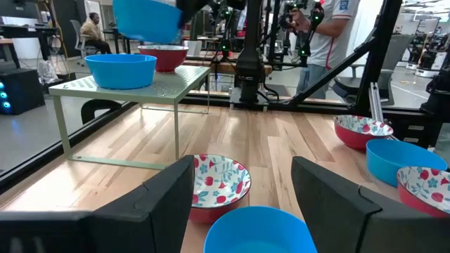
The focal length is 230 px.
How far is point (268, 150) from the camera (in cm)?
50.2
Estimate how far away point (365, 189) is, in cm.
7.3
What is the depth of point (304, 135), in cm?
58.1
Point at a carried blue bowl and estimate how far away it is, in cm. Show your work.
Location: (122, 71)
Edges: (91, 71), (154, 71)
Span in pixels = 154 - 91 = 63 px
True span ≈ 10.0 cm
Depth = focal length * true span / span in pixels = 230 * 10.0 / 63 = 36.5 cm
